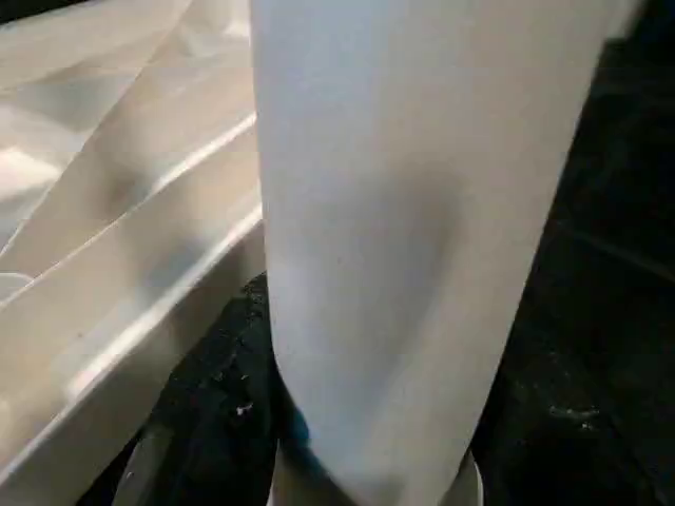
true distance the spot at pixel 559,296 to the spot at pixel 199,442	0.18 m
the spot at pixel 442,355 distance from viewpoint	0.06 m
depth at the spot at pixel 199,442	0.05 m
